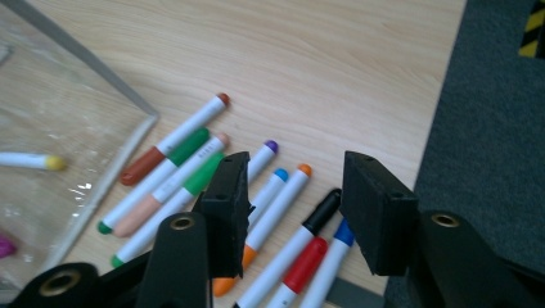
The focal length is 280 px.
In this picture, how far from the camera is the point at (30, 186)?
0.283 meters
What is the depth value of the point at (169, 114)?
0.303 meters
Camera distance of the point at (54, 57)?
0.348 meters
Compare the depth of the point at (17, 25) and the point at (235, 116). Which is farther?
the point at (17, 25)
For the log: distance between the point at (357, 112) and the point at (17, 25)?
0.459 meters
